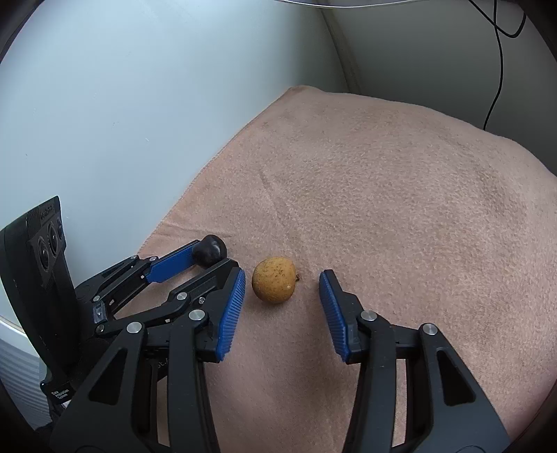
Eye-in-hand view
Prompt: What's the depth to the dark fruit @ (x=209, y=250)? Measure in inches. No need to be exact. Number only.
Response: 6

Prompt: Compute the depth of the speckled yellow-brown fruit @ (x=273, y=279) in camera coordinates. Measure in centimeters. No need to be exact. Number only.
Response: 11

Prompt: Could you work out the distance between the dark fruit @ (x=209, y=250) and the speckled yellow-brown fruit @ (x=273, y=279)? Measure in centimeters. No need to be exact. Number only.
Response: 6

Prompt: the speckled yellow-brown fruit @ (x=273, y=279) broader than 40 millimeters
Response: No.

